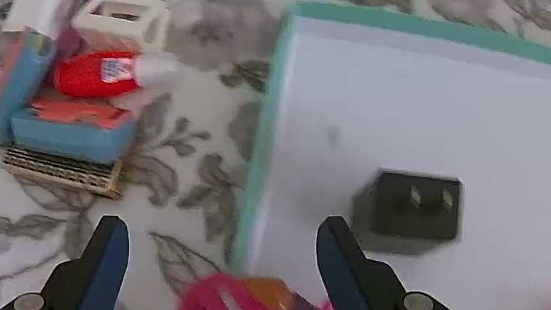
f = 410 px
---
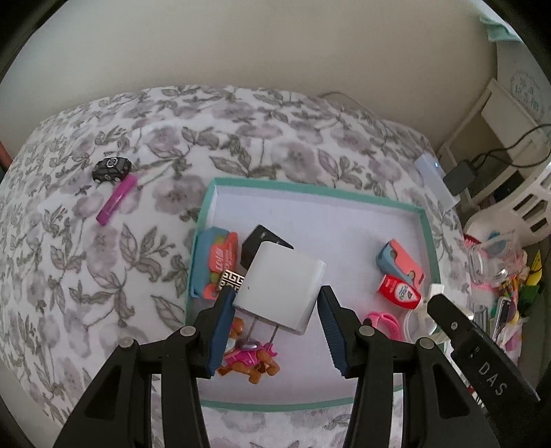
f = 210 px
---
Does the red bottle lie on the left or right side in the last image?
Right
